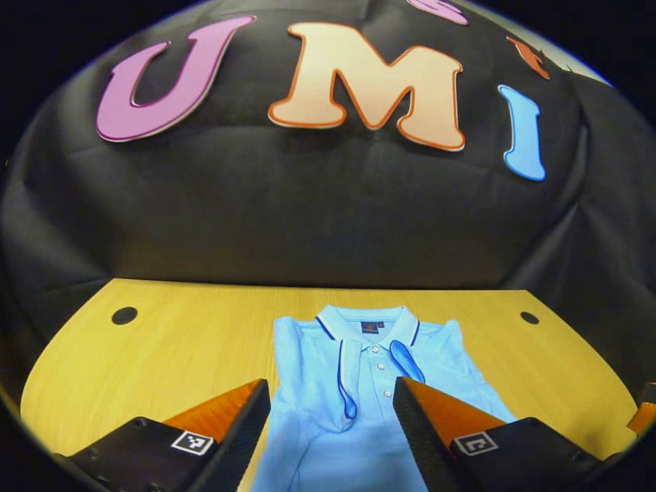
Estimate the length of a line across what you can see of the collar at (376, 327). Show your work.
Real size ≈ 14.7 cm
Edge pixels: (322, 327), (418, 328)
Size in pixels = √((418 - 322)² + (328 - 327)²) = 96 px
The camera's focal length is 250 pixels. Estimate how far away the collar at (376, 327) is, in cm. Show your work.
Depth = focal length · real size / size in pixels = 250 · 14.7 / 96 = 38.3 cm
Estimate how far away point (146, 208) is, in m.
0.31
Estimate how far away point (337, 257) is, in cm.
43.2
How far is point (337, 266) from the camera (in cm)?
44.2
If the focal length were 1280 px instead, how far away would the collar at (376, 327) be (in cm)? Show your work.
Depth = focal length · real size / size in pixels = 1280 · 14.7 / 96 = 196.0 cm
